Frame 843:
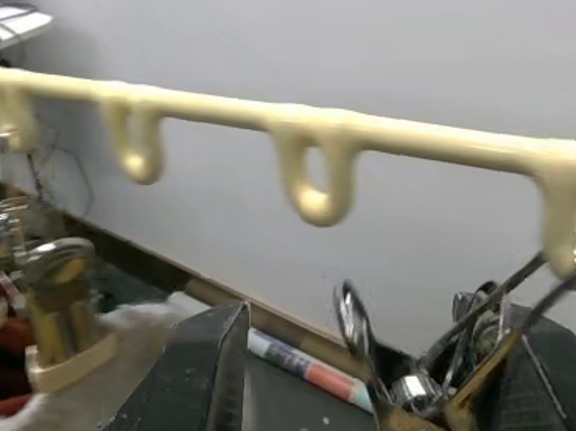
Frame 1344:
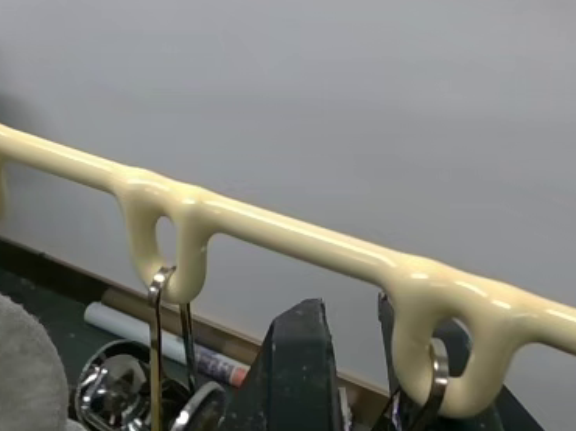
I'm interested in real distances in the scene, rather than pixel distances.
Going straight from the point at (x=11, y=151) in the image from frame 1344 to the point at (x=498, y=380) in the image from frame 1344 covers 7.6 centimeters.
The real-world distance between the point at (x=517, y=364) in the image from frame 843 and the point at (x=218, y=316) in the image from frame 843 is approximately 4.3 centimeters.
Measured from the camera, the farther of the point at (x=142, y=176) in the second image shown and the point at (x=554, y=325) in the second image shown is the point at (x=142, y=176) in the second image shown.
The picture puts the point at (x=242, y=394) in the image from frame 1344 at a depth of 7.5 centimeters.
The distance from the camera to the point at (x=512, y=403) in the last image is 7.2 centimeters.
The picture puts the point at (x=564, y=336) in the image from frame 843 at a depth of 7.9 centimeters.
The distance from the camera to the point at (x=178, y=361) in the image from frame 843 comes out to 7.9 centimeters.
